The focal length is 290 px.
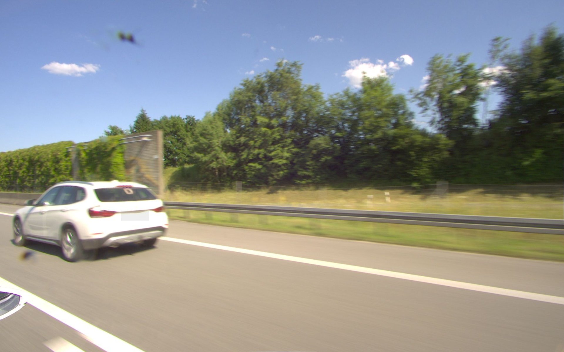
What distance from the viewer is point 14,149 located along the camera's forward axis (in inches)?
1096

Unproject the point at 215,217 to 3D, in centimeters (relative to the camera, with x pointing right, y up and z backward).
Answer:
(-275, -144, -1186)

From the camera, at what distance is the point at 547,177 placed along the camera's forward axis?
965 inches

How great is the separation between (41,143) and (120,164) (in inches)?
536

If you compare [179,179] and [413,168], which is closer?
[413,168]

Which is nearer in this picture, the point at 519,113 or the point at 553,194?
the point at 553,194

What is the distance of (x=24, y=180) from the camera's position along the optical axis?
27185mm

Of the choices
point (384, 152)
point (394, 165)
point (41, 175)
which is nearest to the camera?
point (41, 175)

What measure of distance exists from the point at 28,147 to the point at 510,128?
1733 inches

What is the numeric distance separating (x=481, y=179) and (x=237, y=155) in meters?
30.9

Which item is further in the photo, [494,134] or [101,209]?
[494,134]

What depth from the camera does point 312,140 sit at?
41.2 meters

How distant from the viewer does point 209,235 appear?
8.39 metres

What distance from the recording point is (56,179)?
22848 mm

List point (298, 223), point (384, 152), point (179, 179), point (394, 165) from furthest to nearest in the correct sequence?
1. point (179, 179)
2. point (384, 152)
3. point (394, 165)
4. point (298, 223)

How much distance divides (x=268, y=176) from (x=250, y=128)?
7.20 metres

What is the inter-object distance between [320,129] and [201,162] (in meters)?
18.7

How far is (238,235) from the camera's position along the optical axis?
845 cm

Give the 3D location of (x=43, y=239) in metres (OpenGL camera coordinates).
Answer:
(-5.17, -1.21, -6.25)

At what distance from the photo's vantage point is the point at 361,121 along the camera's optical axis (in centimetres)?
3463

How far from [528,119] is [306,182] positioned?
2259 centimetres

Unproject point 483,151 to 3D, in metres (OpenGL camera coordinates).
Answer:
(19.25, 2.72, -27.58)

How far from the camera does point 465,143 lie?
1206 inches
